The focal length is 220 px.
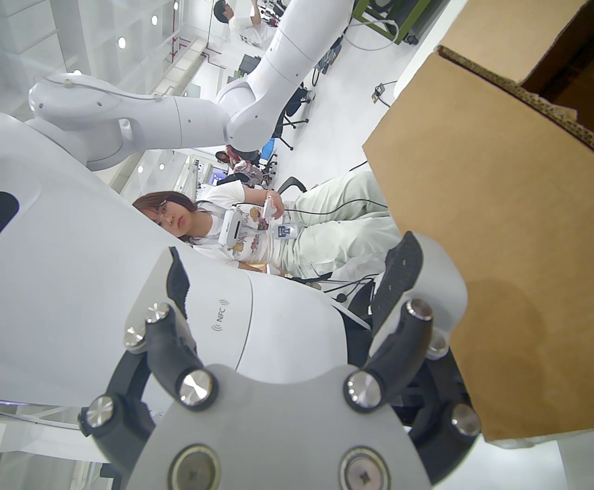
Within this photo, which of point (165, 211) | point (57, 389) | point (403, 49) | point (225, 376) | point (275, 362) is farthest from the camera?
point (403, 49)

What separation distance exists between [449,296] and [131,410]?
109mm

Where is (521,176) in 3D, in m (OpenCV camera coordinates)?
(0.143, -0.036, 0.121)

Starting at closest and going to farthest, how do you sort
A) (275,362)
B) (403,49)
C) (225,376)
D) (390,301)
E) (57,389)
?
(225,376), (390,301), (57,389), (275,362), (403,49)

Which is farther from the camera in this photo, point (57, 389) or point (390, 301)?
point (57, 389)

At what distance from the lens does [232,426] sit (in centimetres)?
5.0

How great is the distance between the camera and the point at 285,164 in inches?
145.05

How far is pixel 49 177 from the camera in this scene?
7.88 inches

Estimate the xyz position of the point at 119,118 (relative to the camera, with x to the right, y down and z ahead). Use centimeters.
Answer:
(-25.8, -18.1, 32.7)

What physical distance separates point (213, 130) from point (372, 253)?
60.8cm

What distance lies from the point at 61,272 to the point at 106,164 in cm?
25.1

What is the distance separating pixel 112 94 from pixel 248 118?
221mm

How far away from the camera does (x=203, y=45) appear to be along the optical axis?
5040 millimetres

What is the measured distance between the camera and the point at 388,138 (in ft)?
0.771

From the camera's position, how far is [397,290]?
87 millimetres

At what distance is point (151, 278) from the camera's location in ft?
0.311

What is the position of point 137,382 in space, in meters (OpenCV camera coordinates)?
(-0.049, 0.048, 0.069)

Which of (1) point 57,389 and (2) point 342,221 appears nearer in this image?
(1) point 57,389

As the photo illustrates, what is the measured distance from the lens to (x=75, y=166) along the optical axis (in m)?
0.231

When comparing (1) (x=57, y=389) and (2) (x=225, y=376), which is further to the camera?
(1) (x=57, y=389)

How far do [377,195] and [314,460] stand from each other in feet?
2.711

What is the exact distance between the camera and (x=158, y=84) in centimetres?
489.3

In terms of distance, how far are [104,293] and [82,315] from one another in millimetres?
25
